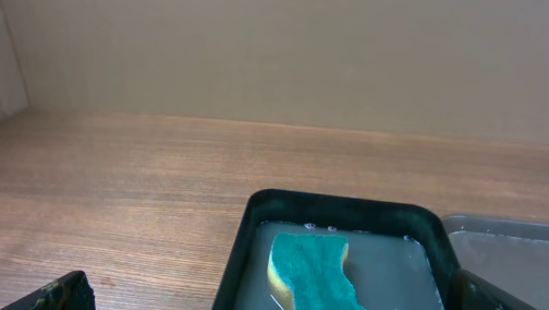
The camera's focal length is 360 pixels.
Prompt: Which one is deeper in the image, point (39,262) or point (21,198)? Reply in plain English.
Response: Probably point (21,198).

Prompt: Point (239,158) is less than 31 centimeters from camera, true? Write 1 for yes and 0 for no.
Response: 0

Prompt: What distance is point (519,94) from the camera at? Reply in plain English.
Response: About 55.7 centimeters from the camera.

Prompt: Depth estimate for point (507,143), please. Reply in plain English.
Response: 58.8 centimeters or so.

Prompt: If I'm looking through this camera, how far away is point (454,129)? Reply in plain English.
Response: Estimated at 59.6 centimeters.

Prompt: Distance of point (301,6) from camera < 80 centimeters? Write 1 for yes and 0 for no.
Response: 1

